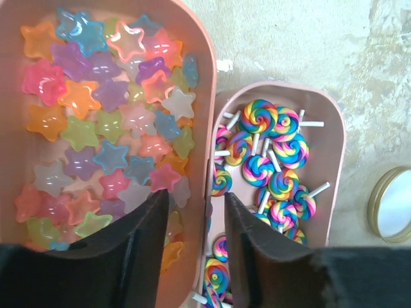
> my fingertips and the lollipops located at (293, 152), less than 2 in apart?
No
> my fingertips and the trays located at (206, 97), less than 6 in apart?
Yes
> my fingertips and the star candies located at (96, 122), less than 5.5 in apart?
Yes
